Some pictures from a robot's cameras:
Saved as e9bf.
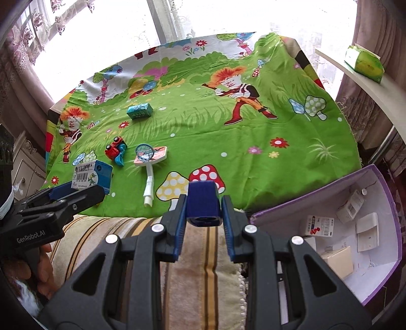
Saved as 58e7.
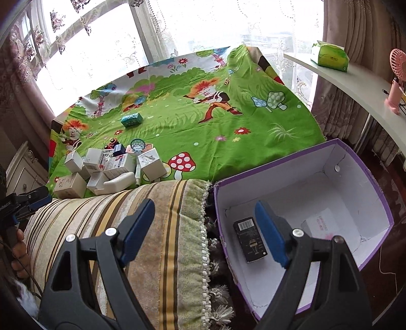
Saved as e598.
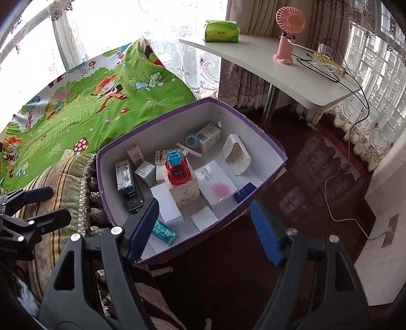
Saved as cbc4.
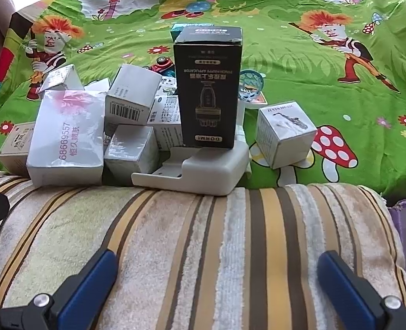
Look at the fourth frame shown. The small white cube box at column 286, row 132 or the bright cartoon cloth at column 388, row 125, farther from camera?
bright cartoon cloth
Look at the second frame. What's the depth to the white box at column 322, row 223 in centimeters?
22.6
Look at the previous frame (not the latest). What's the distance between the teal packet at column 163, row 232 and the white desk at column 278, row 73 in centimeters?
41.3
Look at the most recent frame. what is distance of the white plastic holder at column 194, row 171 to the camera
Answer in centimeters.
15.9
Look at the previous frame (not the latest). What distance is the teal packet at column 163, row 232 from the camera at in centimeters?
26.1
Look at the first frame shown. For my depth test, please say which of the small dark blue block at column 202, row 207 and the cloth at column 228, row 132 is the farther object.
cloth
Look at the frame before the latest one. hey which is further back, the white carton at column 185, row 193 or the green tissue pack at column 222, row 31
green tissue pack
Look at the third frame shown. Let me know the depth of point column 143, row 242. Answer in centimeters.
7.4
